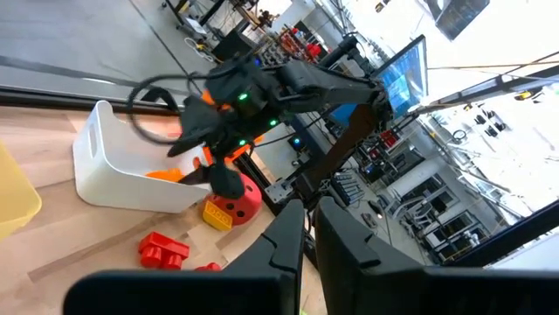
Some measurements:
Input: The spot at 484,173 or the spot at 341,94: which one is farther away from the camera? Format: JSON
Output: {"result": "spot at 484,173"}
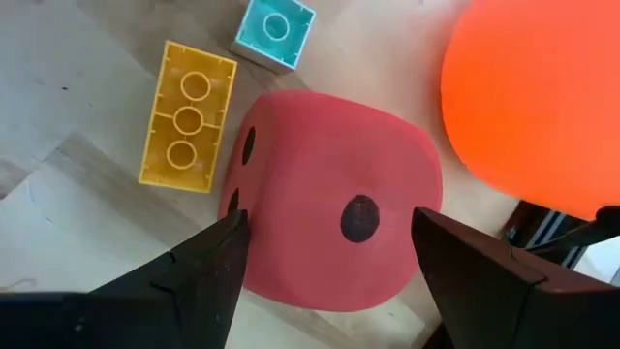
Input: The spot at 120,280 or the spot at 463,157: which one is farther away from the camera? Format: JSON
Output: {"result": "spot at 463,157"}
